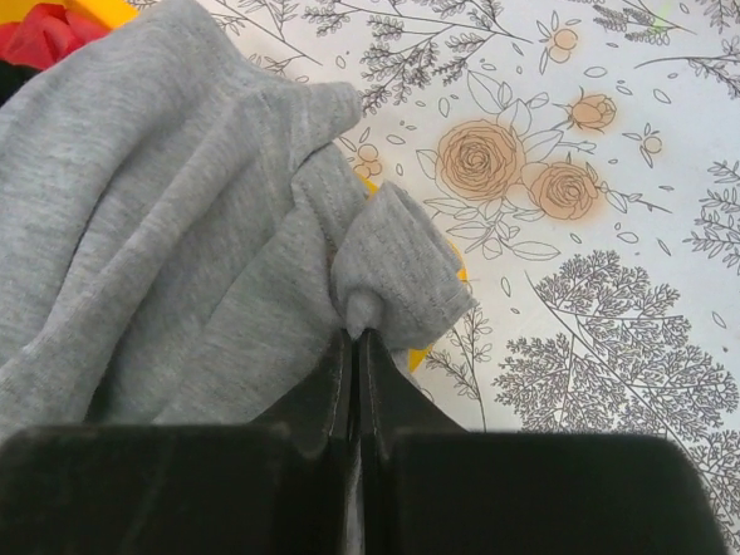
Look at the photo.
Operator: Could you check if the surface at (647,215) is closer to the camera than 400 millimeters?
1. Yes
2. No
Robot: 1
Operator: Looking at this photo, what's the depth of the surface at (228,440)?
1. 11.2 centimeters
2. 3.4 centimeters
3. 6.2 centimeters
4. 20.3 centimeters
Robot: 2
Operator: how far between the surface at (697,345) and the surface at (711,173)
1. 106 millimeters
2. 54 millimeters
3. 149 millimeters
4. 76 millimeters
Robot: 4
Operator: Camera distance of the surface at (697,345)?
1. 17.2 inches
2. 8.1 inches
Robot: 2
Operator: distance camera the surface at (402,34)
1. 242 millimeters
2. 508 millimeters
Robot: 1
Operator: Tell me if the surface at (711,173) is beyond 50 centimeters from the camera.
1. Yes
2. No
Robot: 2
